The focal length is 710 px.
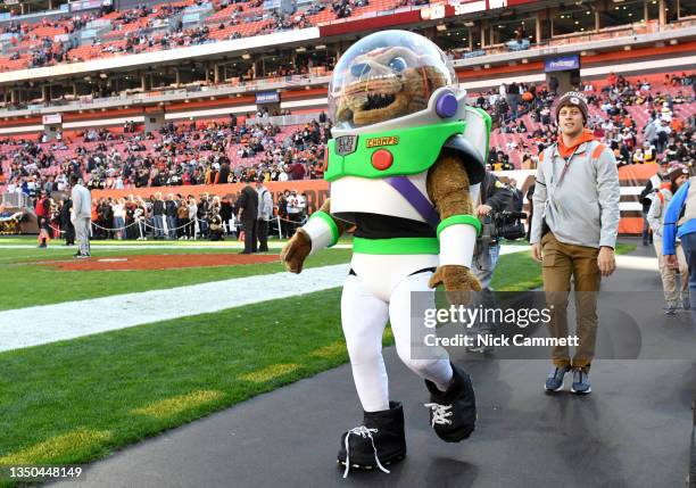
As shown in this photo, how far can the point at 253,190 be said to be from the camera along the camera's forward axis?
15.2m

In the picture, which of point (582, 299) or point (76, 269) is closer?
point (582, 299)

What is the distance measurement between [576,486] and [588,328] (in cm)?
169

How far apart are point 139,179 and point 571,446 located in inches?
1298

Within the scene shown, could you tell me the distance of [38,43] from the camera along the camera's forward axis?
67250mm

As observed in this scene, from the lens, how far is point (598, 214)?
4.41m

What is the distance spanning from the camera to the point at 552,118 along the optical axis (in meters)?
31.0

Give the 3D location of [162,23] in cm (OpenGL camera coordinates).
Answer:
(-1587, 1883, -6044)

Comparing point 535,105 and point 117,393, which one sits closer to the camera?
point 117,393

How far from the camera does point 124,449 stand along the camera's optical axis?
3.51 metres

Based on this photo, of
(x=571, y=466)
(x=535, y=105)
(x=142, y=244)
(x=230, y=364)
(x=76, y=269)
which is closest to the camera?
(x=571, y=466)

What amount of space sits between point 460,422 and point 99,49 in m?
64.6

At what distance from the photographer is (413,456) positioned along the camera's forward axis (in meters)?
3.38

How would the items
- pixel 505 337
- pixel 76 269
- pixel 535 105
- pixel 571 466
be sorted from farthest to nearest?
1. pixel 535 105
2. pixel 76 269
3. pixel 505 337
4. pixel 571 466

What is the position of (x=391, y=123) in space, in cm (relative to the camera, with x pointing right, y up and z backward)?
(20, 54, -318)

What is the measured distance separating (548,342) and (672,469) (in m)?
1.42

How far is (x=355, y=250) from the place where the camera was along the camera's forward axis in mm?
3406

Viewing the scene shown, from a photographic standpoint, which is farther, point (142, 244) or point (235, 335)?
point (142, 244)

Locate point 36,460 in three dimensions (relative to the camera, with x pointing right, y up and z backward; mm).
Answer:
(-1452, -1009, -3305)

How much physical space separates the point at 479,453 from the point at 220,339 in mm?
3330

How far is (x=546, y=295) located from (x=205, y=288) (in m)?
6.14

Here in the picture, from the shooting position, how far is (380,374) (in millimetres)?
3314

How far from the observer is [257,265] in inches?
508
